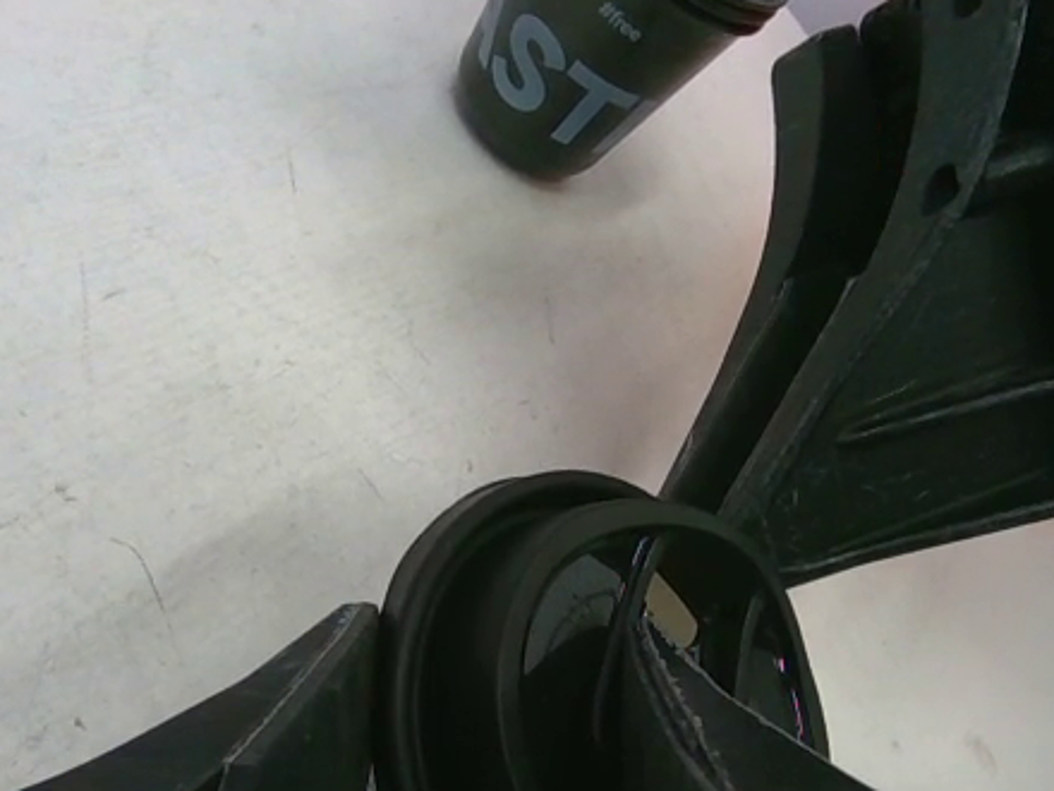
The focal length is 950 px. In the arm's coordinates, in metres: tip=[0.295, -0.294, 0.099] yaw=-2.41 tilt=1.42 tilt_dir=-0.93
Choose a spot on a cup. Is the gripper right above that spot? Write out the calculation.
Cup: at (592, 29)
Going straight down, the gripper lands at: (495, 635)
Gap right in the image ~ 0.043 m
Gap up in the image ~ 0.226 m
Image right, in the arm's axes = (cos(yaw), sin(yaw)) = (cos(-2.41), sin(-2.41)) = (-0.744, -0.668)
Image up, in the arm's axes = (-sin(yaw), cos(yaw)) = (0.668, -0.744)
Move = gap right * image right + gap up * image up = 0.043 * (-0.744, -0.668) + 0.226 * (0.668, -0.744) = (0.119, -0.197) m
Target = tip + move = (0.295, -0.294) + (0.119, -0.197) = (0.414, -0.491) m
Length of the move = sqrt(0.119**2 + (-0.197)**2) = 0.230 m
Lined up (within 0.02 m)? 0.230 >= 0.02, so no
